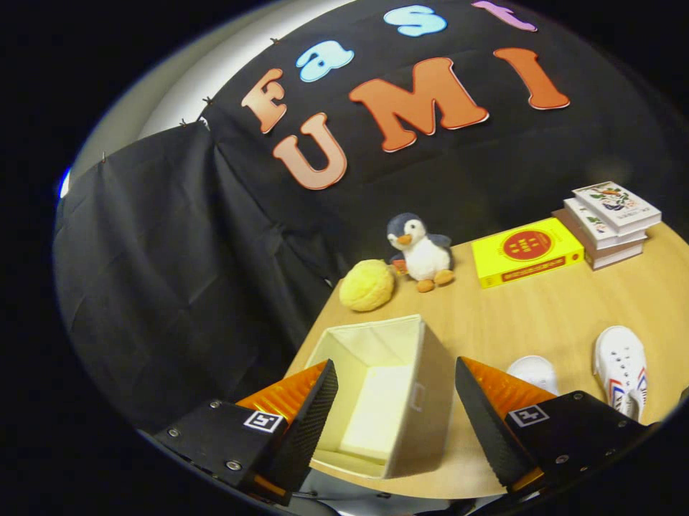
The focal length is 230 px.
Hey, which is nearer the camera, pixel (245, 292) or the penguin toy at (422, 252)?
penguin toy at (422, 252)
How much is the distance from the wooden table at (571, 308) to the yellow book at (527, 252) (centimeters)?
19.9
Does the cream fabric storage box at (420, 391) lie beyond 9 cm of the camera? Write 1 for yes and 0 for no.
1
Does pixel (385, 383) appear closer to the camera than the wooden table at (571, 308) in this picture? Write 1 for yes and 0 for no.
0
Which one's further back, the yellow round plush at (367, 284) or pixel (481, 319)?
yellow round plush at (367, 284)
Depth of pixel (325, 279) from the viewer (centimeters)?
117.8
